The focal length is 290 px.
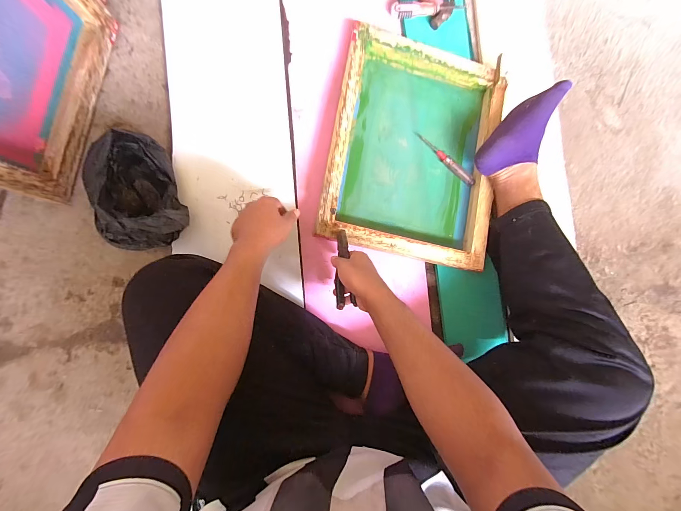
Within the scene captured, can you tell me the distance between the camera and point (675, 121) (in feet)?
2.556

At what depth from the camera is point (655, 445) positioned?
2.318ft

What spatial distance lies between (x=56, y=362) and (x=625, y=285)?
1.239m

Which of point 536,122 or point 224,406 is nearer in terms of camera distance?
point 224,406

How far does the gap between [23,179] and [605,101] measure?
4.071 feet

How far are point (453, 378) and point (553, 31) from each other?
914 millimetres

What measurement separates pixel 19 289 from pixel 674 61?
1606mm

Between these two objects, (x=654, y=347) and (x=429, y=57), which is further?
(x=654, y=347)

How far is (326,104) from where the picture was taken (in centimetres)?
61.8

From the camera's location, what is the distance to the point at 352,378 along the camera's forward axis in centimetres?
53.7

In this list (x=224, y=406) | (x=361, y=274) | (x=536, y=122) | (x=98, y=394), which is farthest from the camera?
(x=536, y=122)

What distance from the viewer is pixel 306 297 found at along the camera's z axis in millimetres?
594

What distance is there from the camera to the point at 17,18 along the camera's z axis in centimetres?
43.0

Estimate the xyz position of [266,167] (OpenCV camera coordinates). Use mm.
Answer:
(-151, -181, 600)

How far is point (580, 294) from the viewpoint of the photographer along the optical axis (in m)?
0.500

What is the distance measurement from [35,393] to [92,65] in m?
0.588

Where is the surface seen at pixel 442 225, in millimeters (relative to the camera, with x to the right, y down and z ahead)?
(226, -67, 650)

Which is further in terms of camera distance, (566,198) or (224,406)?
(566,198)

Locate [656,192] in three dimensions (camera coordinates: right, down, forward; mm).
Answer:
(812, -163, 753)

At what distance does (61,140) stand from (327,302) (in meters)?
0.551

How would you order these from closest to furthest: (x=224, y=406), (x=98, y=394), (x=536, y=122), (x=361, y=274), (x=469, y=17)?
(x=224, y=406)
(x=361, y=274)
(x=98, y=394)
(x=536, y=122)
(x=469, y=17)

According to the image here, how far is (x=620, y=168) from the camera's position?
0.754 meters

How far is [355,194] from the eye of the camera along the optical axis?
61.6 centimetres
